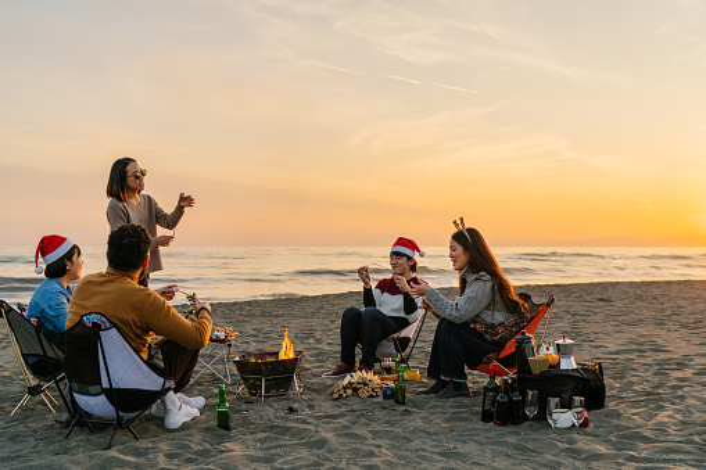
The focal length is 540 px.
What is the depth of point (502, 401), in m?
3.480
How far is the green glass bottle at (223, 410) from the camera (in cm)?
342.6
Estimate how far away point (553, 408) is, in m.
3.473
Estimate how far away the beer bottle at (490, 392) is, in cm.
355.7
